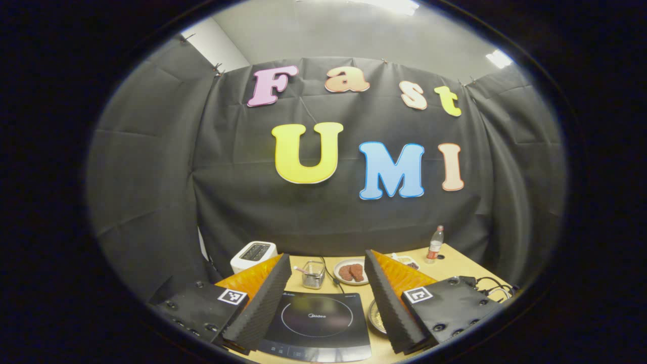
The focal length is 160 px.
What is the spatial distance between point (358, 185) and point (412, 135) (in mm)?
473

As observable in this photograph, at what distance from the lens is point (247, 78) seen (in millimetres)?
761

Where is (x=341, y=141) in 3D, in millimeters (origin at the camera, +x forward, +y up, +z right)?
(807, 257, 96)

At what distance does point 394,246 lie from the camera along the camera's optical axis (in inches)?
32.59

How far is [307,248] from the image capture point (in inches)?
33.56

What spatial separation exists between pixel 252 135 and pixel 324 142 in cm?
39.8

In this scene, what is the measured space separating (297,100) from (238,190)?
65.8 centimetres

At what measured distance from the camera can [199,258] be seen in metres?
0.65

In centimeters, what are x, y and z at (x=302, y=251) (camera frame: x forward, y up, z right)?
(85.5, -43.3, -12.1)

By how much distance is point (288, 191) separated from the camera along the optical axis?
811mm

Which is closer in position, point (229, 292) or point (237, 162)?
point (229, 292)

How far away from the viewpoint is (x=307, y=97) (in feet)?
2.59

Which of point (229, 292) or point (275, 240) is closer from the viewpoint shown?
point (229, 292)

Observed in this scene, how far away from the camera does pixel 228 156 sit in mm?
781

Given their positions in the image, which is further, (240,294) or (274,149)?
(274,149)

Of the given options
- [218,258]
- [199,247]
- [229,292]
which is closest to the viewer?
[229,292]

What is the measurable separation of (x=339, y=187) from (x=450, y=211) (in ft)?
2.47

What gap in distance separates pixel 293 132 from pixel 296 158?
16.1 centimetres

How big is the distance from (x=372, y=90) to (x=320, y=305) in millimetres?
1203

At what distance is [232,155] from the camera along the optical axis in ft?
2.57

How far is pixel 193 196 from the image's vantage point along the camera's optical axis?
720 millimetres

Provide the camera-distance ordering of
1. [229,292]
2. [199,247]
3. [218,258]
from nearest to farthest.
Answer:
[229,292] < [199,247] < [218,258]

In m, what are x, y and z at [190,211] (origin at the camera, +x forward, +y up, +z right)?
(0.675, -0.169, -0.758)
